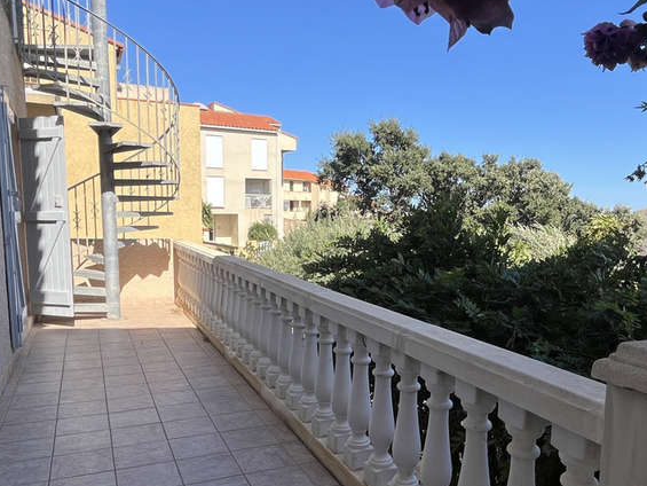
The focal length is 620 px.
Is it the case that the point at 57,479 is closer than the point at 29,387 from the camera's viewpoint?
Yes

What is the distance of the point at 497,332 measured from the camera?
9.47ft

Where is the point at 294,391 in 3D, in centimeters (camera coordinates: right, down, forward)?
(-14, 79, 325)

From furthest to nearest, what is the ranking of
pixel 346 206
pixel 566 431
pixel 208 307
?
1. pixel 346 206
2. pixel 208 307
3. pixel 566 431

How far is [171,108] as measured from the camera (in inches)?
353

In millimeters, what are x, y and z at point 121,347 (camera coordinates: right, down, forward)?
(-1770, 944, 5592)

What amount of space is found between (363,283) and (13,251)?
9.43 ft

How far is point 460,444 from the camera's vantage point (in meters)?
2.71

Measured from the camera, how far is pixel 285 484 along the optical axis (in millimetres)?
2639

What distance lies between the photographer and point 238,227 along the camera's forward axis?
31.2m

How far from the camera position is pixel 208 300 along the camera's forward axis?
591 centimetres

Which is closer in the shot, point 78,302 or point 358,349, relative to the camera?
point 358,349

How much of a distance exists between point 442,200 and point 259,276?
1.31 m

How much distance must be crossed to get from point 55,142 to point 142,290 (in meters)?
2.83

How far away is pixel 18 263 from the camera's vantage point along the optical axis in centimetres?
532

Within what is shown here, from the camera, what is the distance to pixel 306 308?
120 inches

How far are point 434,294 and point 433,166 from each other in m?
17.6

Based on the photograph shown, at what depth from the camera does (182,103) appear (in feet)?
37.6

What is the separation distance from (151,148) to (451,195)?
5.36 m

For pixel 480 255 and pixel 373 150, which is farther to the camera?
pixel 373 150

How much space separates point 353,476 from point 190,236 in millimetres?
7958

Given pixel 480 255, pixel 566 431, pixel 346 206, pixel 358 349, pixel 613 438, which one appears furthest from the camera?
pixel 346 206

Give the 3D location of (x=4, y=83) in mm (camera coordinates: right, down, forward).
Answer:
(-2628, -1303, 5457)
